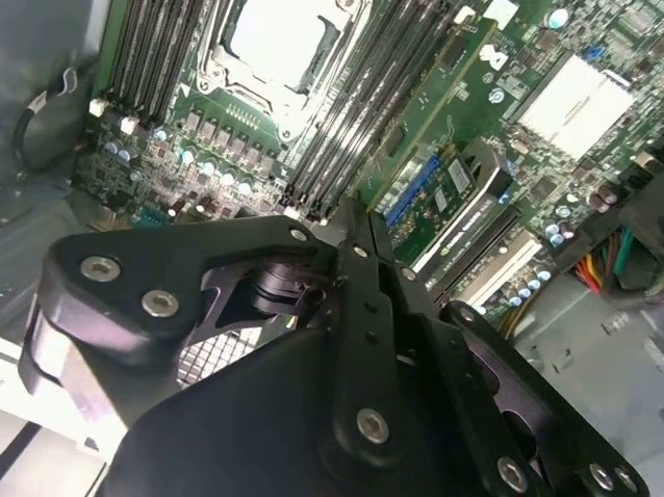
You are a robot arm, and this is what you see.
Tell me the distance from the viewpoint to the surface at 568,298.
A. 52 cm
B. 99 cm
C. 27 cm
C. 27 cm
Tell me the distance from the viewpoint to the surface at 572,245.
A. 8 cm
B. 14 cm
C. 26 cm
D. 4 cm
C. 26 cm
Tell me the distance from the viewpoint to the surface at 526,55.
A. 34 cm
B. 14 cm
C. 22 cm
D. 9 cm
C. 22 cm
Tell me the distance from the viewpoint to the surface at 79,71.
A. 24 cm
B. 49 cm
A. 24 cm
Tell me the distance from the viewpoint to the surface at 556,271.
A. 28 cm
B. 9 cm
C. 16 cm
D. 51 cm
A. 28 cm
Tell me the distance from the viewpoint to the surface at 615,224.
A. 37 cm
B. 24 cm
B. 24 cm
